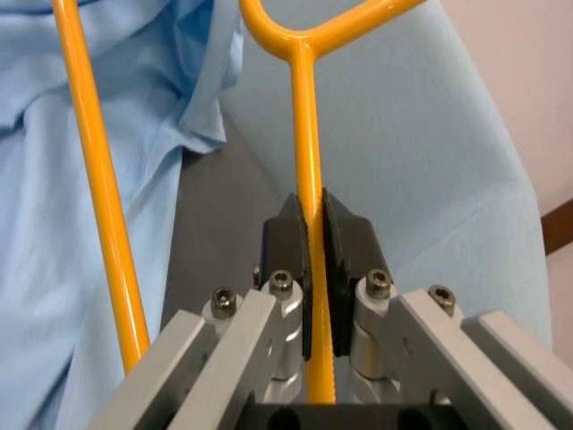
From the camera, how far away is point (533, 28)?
47.9 centimetres

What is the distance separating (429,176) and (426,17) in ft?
0.67

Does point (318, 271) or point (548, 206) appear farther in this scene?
point (548, 206)

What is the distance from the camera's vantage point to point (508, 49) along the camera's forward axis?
491mm

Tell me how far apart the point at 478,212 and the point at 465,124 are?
12.2 cm

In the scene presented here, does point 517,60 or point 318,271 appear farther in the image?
point 517,60

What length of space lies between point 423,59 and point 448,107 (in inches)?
3.01

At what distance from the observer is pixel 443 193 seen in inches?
20.90

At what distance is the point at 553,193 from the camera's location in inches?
21.10

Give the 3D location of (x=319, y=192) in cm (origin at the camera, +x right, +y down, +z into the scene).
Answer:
(1.6, -0.9, 13.4)

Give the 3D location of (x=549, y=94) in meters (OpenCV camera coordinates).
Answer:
(0.460, -0.159, 0.498)

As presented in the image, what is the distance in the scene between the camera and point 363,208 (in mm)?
558

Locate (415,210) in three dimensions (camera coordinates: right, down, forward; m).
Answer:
(0.248, -0.010, 0.544)

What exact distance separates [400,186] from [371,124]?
0.10m

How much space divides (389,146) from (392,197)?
0.236ft

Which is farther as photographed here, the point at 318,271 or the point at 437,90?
the point at 437,90

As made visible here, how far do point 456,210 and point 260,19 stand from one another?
0.52 m

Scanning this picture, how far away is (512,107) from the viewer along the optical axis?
512mm

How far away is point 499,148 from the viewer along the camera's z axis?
1.680 feet

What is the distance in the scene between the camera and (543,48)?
484 millimetres

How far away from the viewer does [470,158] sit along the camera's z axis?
516mm
